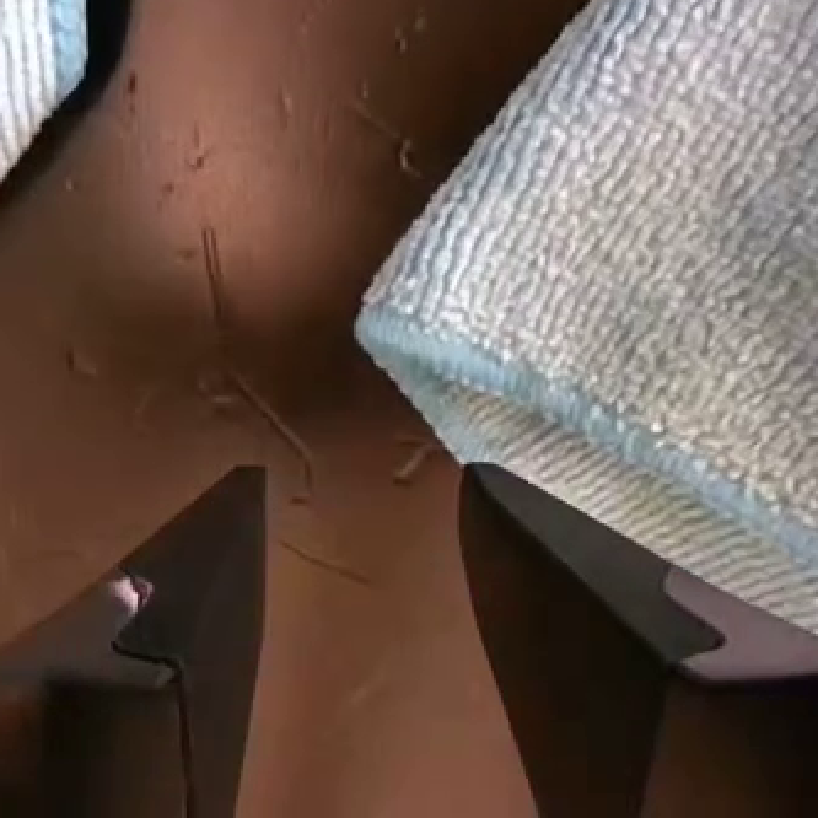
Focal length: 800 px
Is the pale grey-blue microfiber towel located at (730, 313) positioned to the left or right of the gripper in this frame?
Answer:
right
